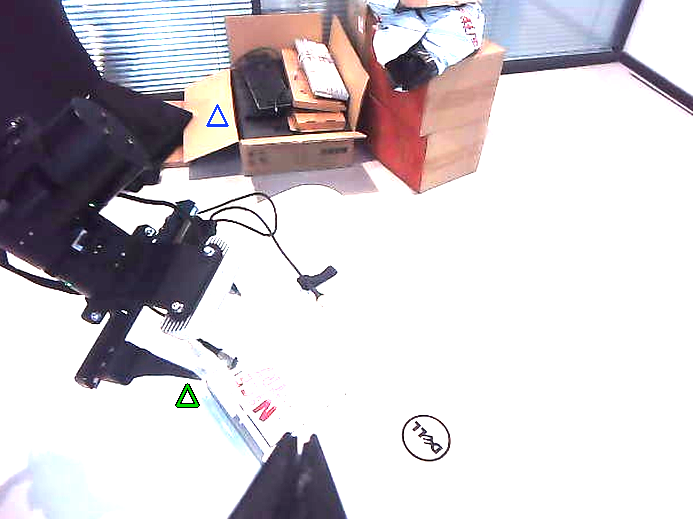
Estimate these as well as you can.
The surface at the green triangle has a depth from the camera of 0.47 m.
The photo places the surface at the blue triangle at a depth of 1.91 m.
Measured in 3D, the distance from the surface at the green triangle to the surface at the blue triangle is 1.61 m.
